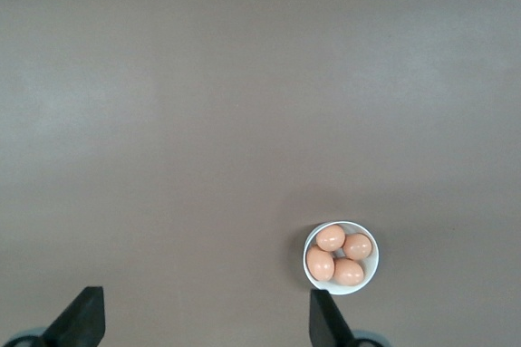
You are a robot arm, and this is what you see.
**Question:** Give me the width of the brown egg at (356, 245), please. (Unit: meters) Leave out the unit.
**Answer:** 0.042

